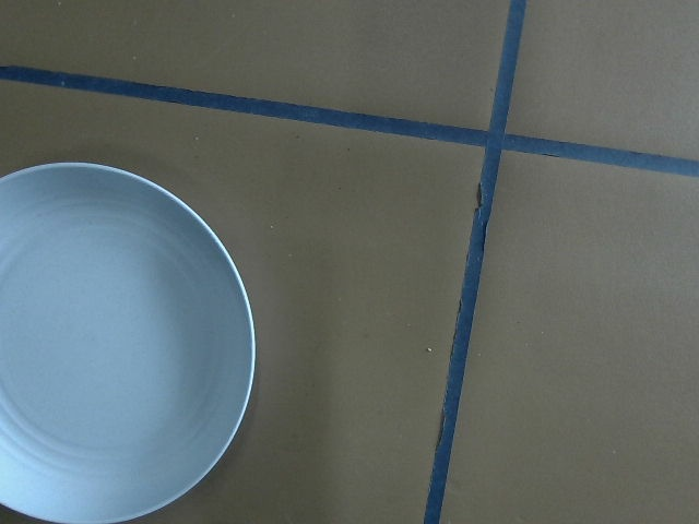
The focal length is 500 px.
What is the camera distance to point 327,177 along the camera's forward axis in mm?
330

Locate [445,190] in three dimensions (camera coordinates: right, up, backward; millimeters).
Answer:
(61, 45, -328)

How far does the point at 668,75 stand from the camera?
12.56 inches

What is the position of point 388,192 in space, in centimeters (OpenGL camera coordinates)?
(2.4, 4.4, -32.9)

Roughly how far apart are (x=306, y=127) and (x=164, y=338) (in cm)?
16.9

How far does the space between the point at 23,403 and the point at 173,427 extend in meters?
0.10

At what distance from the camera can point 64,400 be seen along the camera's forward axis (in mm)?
338

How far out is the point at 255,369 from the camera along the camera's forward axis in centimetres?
33.9

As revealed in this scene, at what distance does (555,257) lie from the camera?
0.33 metres

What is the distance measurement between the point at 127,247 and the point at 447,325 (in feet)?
0.71

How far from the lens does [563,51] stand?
1.053ft

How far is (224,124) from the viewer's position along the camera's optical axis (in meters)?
0.33

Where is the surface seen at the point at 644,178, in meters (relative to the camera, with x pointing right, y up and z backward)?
(0.188, 0.052, -0.322)

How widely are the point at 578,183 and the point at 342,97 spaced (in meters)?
0.16

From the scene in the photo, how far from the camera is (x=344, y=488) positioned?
1.114 ft

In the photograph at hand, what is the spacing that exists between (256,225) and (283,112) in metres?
0.08

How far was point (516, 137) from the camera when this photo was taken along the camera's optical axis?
1.064 feet

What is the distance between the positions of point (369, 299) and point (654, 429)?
0.672ft
